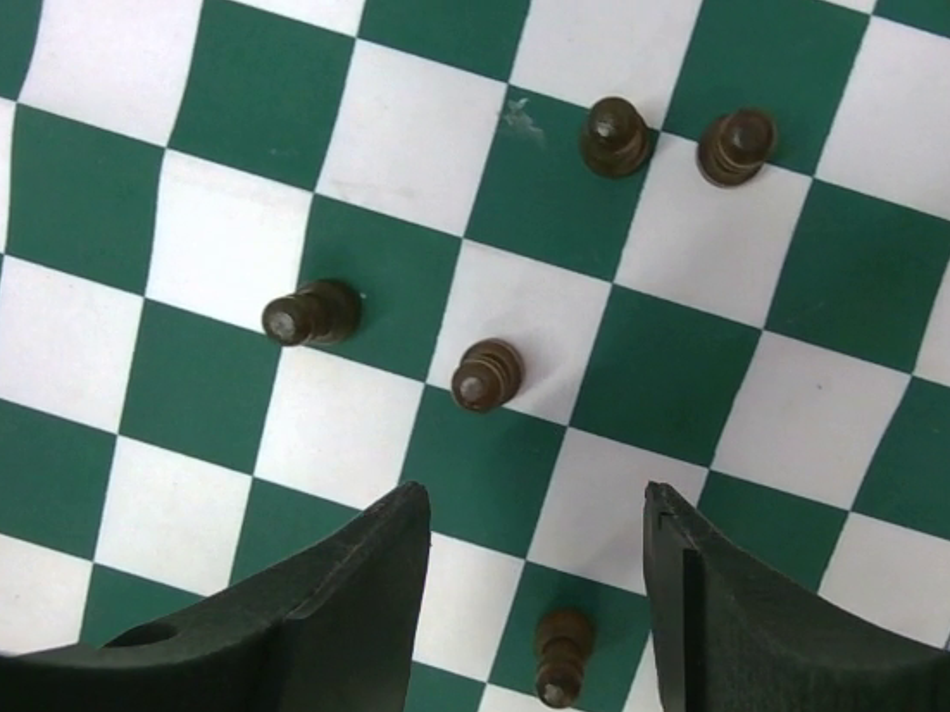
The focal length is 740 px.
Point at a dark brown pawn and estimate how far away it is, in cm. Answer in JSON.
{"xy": [740, 138], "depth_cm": 14.6}
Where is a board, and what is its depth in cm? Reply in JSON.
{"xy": [842, 345], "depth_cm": 17.7}
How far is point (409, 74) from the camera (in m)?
0.17
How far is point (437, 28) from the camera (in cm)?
16.9
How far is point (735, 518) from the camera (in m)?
0.19
